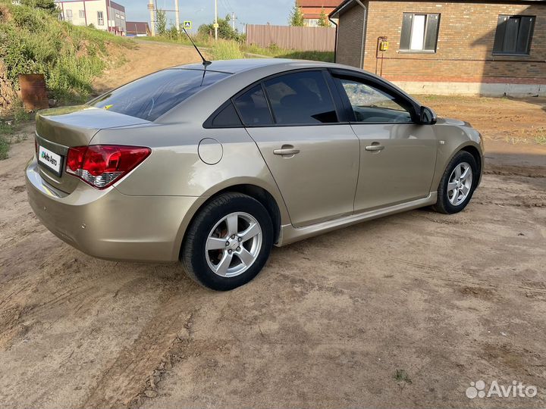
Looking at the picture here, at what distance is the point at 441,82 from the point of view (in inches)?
720

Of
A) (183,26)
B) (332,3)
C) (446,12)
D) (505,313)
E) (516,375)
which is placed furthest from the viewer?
(332,3)

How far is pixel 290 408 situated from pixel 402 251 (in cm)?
218

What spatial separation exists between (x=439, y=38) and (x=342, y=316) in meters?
17.6

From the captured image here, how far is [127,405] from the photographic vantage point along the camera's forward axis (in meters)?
2.20

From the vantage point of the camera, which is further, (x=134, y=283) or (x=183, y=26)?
(x=183, y=26)

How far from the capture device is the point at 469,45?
17.7 meters

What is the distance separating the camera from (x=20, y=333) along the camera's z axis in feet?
9.14

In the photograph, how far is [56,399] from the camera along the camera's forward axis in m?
2.24

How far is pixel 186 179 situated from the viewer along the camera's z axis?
281cm

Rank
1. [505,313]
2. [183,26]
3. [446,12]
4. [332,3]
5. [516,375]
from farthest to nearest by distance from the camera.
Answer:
[332,3] → [446,12] → [183,26] → [505,313] → [516,375]

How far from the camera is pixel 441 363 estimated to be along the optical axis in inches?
99.5

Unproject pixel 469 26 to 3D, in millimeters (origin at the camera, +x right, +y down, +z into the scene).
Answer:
(7639, -6930, 17531)

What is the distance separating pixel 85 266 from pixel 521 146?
343 inches

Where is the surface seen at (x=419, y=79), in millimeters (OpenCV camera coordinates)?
(5994, -5095, 18375)

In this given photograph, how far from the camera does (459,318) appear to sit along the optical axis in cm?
296

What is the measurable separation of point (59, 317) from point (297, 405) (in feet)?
5.63

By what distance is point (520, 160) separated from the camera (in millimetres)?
7840

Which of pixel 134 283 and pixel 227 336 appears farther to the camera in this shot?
pixel 134 283

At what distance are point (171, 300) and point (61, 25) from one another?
19971 mm

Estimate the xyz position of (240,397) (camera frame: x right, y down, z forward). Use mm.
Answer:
(-167, 974, 2271)

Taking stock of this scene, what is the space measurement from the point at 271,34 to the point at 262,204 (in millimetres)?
35093

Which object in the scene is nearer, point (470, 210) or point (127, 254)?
point (127, 254)
